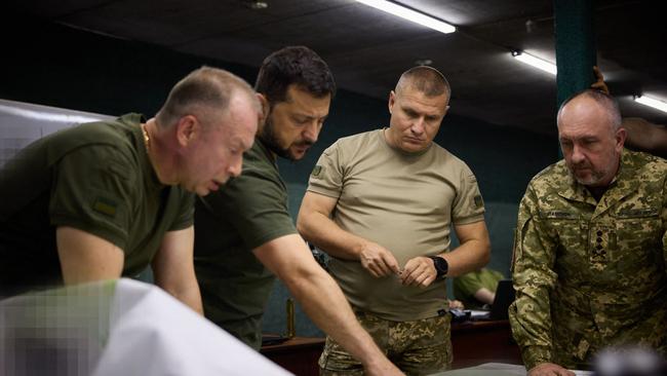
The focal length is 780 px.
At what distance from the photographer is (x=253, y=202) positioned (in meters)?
1.83

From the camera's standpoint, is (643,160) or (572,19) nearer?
(643,160)

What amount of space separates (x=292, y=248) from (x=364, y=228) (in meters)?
0.80

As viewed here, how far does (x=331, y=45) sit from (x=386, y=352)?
3969mm

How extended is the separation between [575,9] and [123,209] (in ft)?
10.3

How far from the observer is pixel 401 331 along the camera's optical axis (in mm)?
2486

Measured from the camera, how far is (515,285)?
2320 mm

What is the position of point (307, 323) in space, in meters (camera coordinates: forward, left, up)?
(7.20, 0.24, -1.25)

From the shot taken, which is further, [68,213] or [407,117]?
[407,117]

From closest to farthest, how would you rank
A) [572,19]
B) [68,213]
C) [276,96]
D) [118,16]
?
1. [68,213]
2. [276,96]
3. [572,19]
4. [118,16]

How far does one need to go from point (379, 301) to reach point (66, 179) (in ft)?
4.43

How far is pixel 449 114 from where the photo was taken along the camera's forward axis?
349 inches

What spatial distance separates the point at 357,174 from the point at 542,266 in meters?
0.68

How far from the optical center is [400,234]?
257 centimetres

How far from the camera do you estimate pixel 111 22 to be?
5344 mm

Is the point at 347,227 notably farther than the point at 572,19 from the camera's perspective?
No

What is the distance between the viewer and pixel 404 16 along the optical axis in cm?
536

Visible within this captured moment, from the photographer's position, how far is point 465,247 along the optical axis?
262 centimetres

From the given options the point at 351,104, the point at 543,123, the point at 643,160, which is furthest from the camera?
the point at 543,123

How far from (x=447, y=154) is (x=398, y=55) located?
12.7ft

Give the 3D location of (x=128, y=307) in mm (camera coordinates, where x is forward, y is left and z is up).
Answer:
(845, 222, -130)

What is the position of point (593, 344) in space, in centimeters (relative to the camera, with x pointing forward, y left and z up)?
(227, -76, -46)

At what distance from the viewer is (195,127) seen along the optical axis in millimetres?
1523
